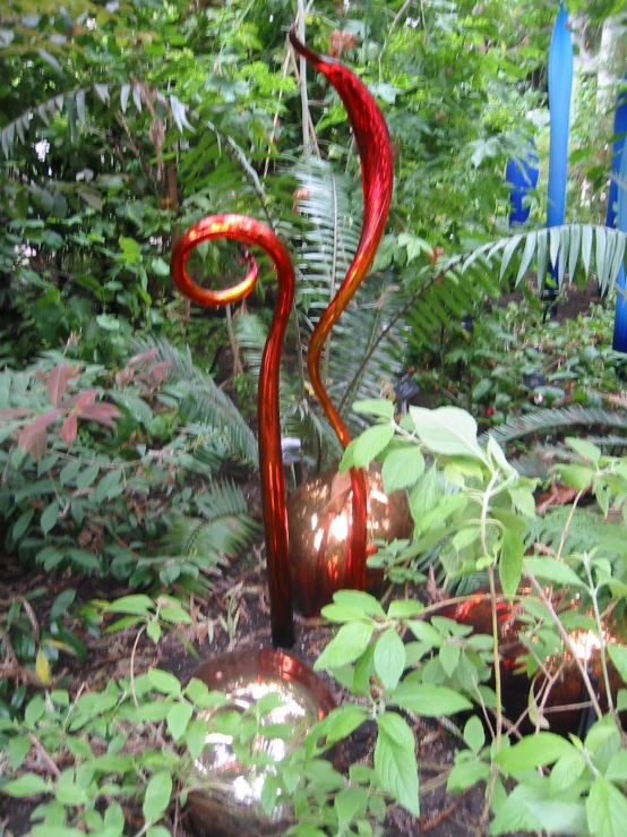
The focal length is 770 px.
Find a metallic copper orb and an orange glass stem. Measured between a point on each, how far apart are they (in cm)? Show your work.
Metallic copper orb: pixel (558, 663), depth ≈ 149.0 cm
Orange glass stem: pixel (362, 261), depth ≈ 165.0 cm
Gap in the image plane ≈ 89.0 cm
Depth gap = 165.0 − 149.0 = 16.0 cm
Straight-line distance = √(gap in the image plane² + depth gap²) = √(89.0² + 16.0²) = 90.4 cm
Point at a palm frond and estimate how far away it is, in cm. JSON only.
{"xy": [203, 403], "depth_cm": 213.5}
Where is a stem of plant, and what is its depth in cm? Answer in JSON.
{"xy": [600, 634], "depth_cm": 104.4}
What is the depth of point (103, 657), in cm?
187.9
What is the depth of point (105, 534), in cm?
206.6
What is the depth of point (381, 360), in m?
2.426
